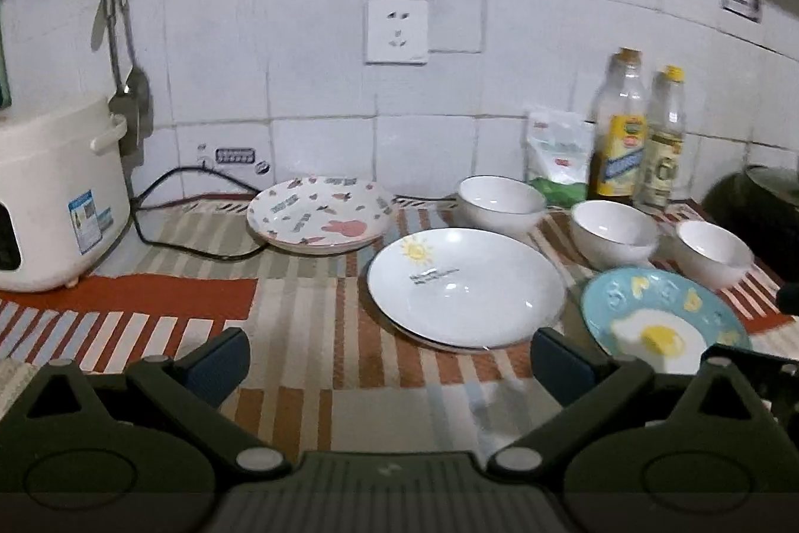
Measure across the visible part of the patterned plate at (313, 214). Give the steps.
Physical span ≈ 19.2 cm
Edge pixels: (247, 215), (393, 215)
Span in the image = 393 − 247 = 146 px
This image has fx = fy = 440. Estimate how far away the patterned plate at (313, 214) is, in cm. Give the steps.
Distance from the camera = focal length × physical span ÷ span in the image = 440 × 19.2 ÷ 146 = 57.9 cm
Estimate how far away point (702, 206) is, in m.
0.71
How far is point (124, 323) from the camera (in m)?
0.40
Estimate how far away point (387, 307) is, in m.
0.42
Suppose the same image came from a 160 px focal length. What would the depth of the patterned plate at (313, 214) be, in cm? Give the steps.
Distance from the camera = focal length × physical span ÷ span in the image = 160 × 19.2 ÷ 146 = 21.0 cm
